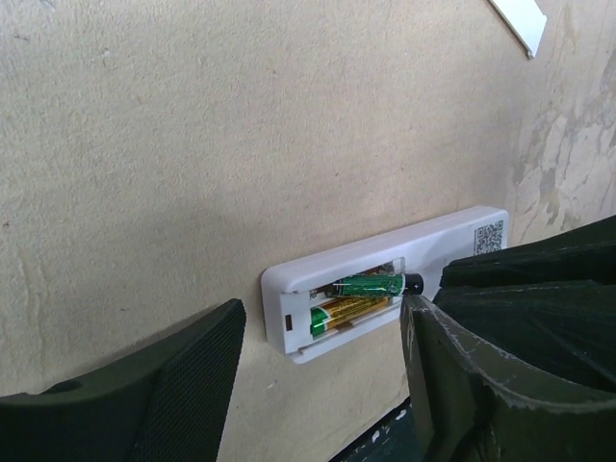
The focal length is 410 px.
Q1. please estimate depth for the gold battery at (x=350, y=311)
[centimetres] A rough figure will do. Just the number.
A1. 17

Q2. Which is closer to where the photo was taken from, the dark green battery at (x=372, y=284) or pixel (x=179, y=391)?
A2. pixel (x=179, y=391)

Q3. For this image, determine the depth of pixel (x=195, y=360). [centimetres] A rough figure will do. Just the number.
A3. 10

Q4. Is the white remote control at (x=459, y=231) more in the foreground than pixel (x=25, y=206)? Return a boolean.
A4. False

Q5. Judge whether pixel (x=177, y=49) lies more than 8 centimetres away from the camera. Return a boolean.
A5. True

